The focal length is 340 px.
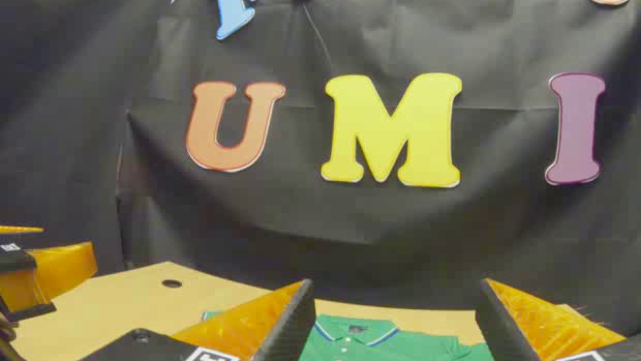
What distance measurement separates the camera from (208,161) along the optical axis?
0.935 metres

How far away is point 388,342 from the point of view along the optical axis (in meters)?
0.557

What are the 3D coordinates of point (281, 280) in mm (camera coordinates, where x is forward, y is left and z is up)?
(897, 121, -320)

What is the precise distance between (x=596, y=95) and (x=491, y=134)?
296 mm

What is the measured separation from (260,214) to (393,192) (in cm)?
36.6

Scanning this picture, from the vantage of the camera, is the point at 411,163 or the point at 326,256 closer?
the point at 411,163

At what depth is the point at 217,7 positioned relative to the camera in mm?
1053

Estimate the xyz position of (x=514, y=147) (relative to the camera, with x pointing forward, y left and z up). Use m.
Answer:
(0.647, -0.431, 0.077)

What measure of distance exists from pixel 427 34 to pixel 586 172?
0.571 m

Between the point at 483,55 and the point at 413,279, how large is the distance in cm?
66.7

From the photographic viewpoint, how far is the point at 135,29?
0.979 meters

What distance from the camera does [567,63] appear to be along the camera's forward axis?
0.588 meters

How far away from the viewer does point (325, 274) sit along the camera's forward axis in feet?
2.797

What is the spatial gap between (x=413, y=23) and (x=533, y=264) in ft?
2.577

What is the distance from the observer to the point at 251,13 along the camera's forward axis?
984 mm

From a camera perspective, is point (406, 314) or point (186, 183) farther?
point (186, 183)

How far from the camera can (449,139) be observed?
0.718 meters

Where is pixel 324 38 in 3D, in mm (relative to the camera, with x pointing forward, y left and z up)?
(874, 6, 456)

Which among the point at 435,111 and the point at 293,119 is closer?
the point at 435,111

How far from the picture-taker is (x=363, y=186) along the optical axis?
0.804 metres

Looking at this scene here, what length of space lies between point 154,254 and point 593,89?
142.1 centimetres
